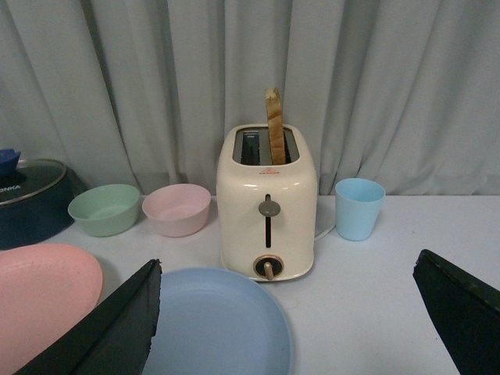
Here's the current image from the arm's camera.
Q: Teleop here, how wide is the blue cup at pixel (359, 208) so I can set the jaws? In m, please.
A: 0.066 m
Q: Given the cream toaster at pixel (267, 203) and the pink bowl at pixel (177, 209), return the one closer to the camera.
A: The cream toaster
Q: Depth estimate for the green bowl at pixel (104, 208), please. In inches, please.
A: 23.3 in
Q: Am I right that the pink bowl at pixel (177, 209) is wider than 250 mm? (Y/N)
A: N
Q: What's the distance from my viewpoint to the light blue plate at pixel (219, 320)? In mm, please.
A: 380 mm
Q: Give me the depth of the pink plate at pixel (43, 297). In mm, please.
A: 416 mm
